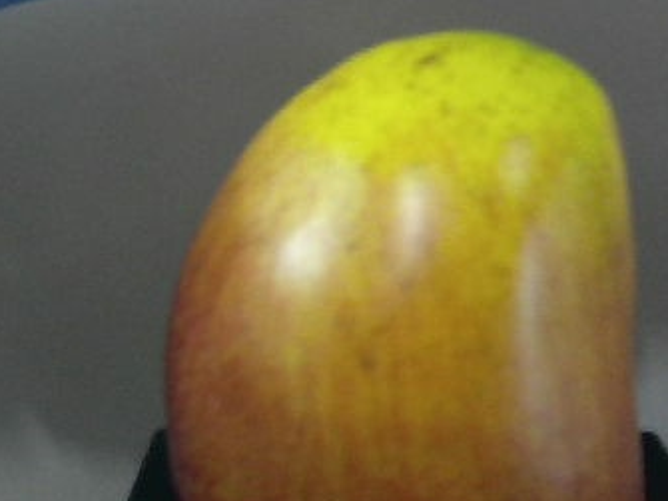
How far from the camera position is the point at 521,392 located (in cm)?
11.2

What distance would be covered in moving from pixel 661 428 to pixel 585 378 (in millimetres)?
65

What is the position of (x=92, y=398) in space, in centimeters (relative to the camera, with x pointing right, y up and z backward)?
(-4.2, -2.5, -16.2)

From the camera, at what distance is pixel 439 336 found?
0.111 meters

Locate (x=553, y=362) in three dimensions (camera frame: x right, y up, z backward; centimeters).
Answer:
(2.6, -1.3, -11.3)

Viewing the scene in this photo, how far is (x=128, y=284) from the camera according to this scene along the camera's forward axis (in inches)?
6.04

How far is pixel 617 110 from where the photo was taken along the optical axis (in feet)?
0.502

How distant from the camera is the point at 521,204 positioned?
0.111m

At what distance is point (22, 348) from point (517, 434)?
8.9 cm

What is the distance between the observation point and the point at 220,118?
15.0cm

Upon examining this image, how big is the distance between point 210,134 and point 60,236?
30 millimetres

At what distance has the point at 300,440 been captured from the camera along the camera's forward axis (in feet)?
0.374

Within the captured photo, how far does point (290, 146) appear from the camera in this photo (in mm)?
120

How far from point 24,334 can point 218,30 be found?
62 millimetres

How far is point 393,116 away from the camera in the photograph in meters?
0.115

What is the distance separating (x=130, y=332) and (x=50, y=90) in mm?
42

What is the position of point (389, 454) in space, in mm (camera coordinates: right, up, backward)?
(7, -24, -112)

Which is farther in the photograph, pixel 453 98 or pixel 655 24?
pixel 655 24

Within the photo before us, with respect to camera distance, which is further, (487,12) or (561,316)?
(487,12)

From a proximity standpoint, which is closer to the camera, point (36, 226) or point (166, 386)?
point (166, 386)
